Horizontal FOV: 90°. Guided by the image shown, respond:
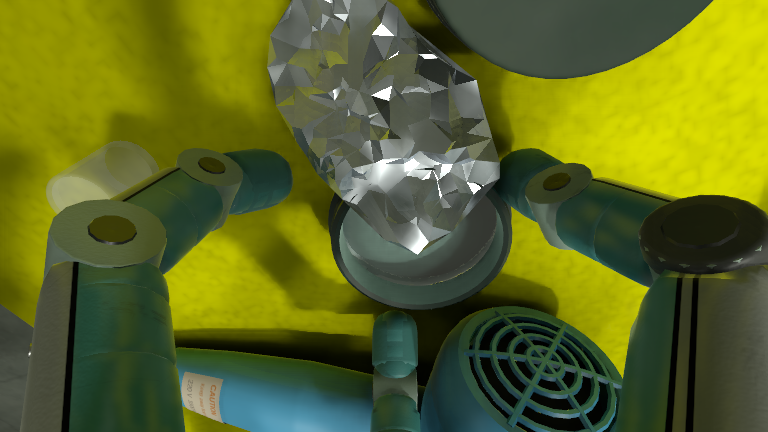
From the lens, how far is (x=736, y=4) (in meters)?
0.111

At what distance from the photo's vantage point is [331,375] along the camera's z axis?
174 mm

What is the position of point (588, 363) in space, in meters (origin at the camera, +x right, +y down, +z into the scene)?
(0.075, 0.054, 0.142)

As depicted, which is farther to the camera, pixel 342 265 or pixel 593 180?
pixel 342 265

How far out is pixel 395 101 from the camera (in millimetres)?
110

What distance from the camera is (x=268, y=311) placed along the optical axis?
0.181 m

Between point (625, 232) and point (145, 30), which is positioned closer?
point (625, 232)

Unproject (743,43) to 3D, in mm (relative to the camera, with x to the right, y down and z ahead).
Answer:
(107, -52, 116)

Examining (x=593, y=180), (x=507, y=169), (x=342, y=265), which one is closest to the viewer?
(x=593, y=180)

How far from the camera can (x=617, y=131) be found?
0.131 meters

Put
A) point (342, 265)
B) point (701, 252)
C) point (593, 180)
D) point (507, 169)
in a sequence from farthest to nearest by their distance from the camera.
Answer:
point (342, 265) → point (507, 169) → point (593, 180) → point (701, 252)

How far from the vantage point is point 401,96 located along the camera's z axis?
0.357ft

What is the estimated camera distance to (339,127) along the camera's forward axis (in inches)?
4.39

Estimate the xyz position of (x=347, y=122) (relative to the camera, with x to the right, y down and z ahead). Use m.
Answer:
(-0.010, -0.027, 0.112)

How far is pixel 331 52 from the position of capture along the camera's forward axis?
11.2cm

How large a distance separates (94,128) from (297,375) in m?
0.124

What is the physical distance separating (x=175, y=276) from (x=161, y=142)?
0.063m

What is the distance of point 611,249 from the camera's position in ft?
0.257

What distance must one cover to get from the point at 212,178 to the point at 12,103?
0.094 meters

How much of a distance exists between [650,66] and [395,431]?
14.2 cm

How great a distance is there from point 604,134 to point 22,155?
20.7 centimetres

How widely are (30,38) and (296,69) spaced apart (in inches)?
3.31

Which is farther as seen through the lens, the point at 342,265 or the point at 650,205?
the point at 342,265
